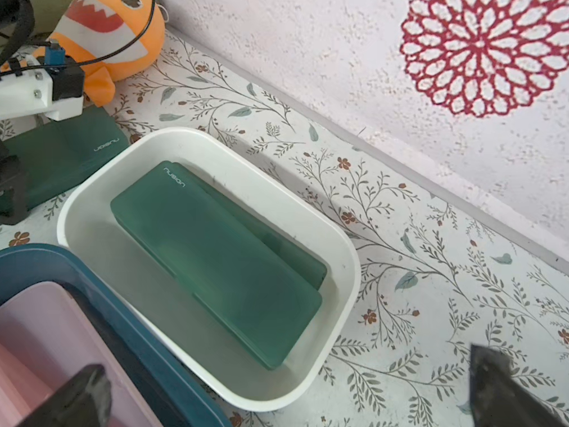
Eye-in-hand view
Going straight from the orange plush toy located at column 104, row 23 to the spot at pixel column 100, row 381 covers 0.427 m.
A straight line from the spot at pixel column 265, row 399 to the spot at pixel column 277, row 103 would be 0.355 m long.
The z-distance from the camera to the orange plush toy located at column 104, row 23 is 0.413 m.
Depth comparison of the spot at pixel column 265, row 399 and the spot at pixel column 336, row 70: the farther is the spot at pixel column 336, row 70.
